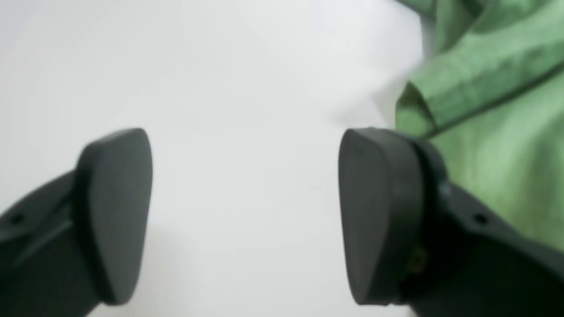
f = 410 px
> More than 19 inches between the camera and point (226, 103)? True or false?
false
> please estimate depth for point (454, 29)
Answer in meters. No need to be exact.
It's about 0.19 meters away.
